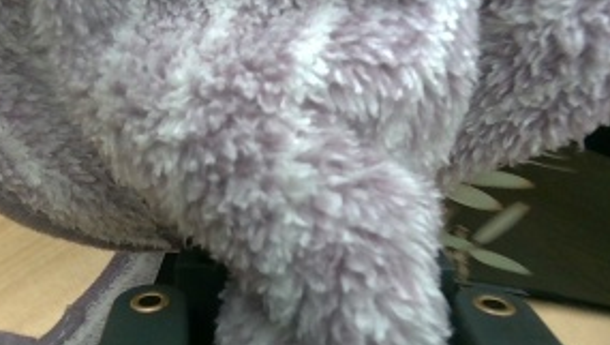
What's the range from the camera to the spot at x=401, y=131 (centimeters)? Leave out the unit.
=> 6.9
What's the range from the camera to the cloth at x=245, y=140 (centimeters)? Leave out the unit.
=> 6.1
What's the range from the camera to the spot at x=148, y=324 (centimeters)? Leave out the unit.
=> 6.5
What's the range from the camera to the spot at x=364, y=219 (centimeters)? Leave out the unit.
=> 6.2
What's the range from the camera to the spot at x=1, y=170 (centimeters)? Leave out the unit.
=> 6.8
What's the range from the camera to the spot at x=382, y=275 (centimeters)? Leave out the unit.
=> 6.1
